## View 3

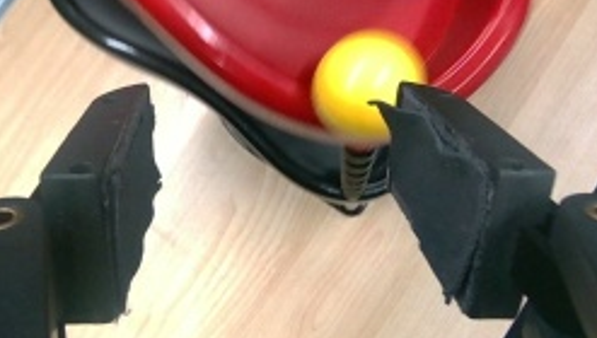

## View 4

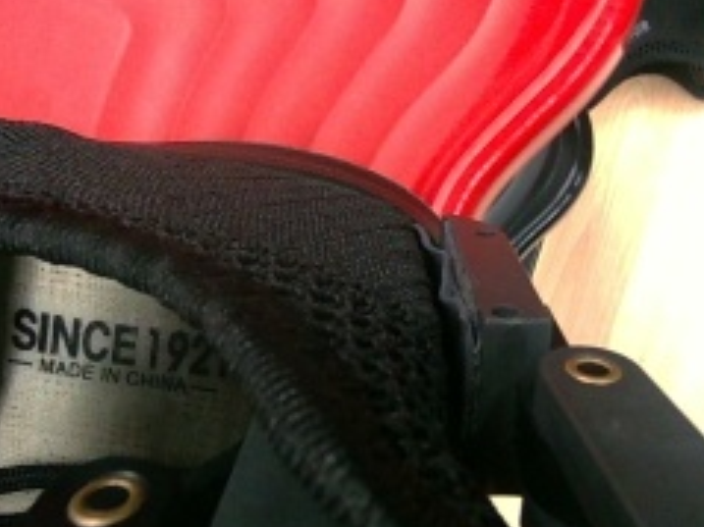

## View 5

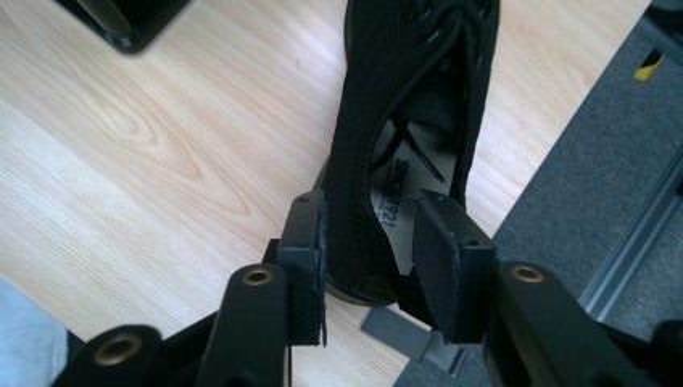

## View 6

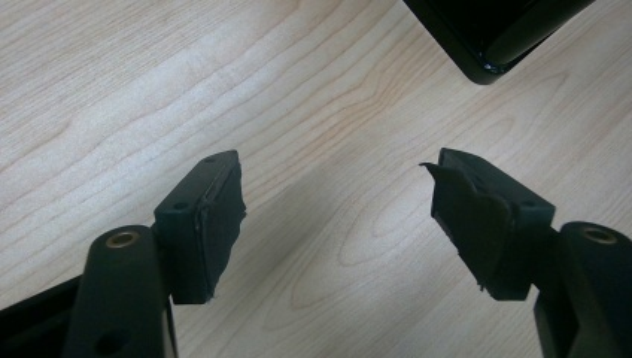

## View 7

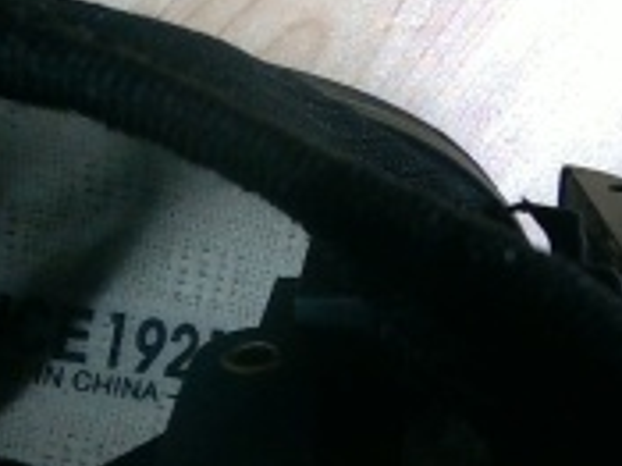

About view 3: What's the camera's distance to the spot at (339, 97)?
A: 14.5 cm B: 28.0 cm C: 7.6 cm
A
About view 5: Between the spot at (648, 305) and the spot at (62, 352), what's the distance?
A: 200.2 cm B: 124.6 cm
B
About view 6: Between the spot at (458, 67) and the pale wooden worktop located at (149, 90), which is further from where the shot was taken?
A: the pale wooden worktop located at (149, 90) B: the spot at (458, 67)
B
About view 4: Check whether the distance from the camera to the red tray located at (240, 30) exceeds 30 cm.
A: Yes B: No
B
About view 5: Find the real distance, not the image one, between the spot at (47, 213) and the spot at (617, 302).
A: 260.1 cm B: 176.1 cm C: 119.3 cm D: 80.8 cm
C
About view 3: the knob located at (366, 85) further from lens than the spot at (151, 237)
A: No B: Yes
A
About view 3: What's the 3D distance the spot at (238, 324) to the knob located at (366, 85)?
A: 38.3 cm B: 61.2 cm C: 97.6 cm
A
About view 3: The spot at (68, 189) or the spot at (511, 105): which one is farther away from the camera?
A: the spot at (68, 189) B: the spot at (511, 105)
B
